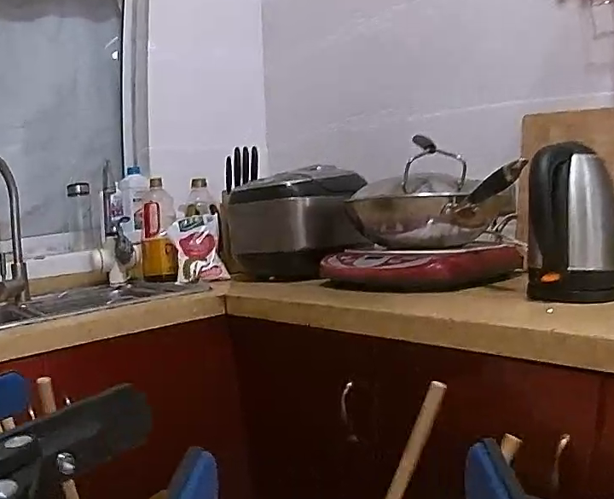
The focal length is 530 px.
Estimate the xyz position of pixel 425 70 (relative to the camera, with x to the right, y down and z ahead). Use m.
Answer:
(0.300, -0.476, 1.294)

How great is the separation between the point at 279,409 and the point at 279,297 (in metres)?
0.21

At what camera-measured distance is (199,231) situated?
4.220 feet

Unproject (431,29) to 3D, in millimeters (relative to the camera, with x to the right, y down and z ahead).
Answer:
(314, -589, 1269)

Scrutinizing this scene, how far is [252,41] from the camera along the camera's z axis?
1769 millimetres

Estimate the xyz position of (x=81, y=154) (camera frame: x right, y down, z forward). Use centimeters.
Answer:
(-71.1, -31.6, 153.5)

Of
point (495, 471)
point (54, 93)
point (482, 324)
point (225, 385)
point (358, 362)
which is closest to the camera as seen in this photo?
point (495, 471)

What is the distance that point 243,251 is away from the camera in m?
1.15

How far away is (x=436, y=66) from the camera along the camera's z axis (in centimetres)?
126.6

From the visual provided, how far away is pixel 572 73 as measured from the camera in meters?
1.00

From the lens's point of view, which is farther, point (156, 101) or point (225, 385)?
point (156, 101)

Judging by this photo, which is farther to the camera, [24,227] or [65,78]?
[65,78]

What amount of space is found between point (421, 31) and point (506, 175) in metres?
0.75

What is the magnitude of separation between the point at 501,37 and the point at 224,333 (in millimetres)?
923

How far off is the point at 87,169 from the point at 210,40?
0.58 m

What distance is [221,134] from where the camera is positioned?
168.1 centimetres

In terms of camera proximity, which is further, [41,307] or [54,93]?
[54,93]

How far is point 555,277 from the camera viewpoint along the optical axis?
669 millimetres

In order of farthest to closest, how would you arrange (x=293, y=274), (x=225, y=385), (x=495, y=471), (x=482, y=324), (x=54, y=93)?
(x=54, y=93), (x=293, y=274), (x=225, y=385), (x=482, y=324), (x=495, y=471)

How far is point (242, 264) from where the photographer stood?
1.17 m

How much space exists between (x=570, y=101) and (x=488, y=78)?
0.726 feet

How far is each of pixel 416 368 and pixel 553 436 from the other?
0.21 metres

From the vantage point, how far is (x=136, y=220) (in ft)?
4.40
